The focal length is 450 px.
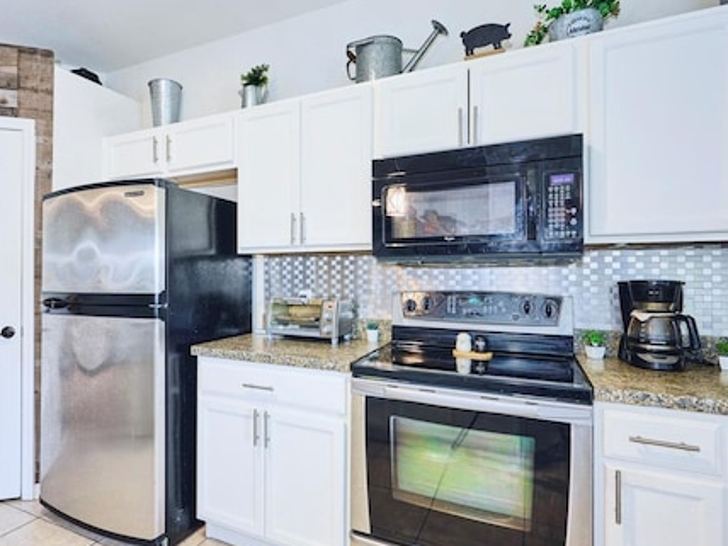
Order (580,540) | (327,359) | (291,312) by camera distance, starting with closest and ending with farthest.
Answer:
(580,540)
(327,359)
(291,312)

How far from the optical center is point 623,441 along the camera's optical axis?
1.51 metres

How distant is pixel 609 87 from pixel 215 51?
90.9 inches

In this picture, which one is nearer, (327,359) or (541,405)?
(541,405)

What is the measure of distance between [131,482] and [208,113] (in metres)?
2.27

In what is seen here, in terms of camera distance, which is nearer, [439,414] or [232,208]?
[439,414]

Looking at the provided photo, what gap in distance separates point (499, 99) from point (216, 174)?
5.01 ft

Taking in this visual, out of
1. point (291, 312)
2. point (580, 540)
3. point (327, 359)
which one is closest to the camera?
point (580, 540)

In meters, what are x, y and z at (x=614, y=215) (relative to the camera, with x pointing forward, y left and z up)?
(1.83, -0.90, 0.21)

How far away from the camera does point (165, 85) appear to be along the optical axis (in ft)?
8.86

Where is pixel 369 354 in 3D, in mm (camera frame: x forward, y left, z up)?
(1979, -10, -356)

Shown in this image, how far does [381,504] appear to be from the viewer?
1.73 metres

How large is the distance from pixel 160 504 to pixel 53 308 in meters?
1.13

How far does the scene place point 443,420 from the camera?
5.42 feet

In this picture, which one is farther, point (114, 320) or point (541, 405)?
point (114, 320)

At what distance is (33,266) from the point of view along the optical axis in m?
2.42

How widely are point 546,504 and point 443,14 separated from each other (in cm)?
227

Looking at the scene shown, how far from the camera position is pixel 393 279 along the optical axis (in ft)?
7.89

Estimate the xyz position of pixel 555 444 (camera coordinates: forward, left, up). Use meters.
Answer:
(1.54, -0.59, -0.55)

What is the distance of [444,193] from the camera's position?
1.94 m

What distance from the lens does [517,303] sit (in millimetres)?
2160

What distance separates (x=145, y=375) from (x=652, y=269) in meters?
2.23

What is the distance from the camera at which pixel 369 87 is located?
2.12 m
